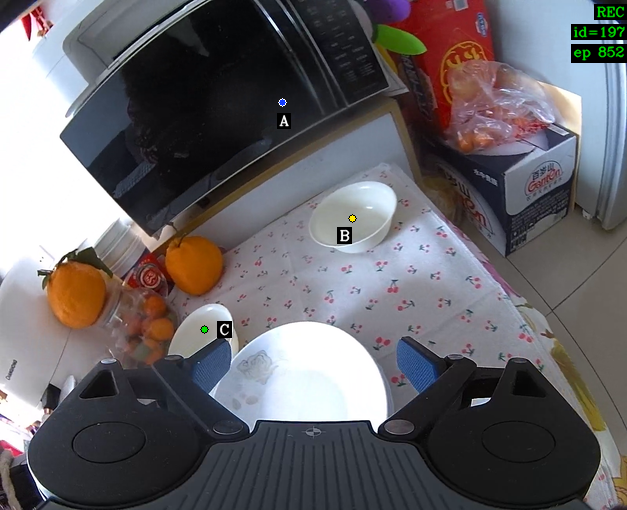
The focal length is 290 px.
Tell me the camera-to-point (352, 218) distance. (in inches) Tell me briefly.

The distance between the lens and point (352, 218) is 15.6in.

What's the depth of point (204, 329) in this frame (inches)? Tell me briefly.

Point (204, 329) sits 14.7in from the camera.

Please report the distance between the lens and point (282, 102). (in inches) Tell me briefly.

Point (282, 102) has a depth from the camera of 13.8in.

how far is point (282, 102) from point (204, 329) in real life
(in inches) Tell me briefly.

A string stretched from point (204, 329) to point (282, 102) would measure 12.9in.

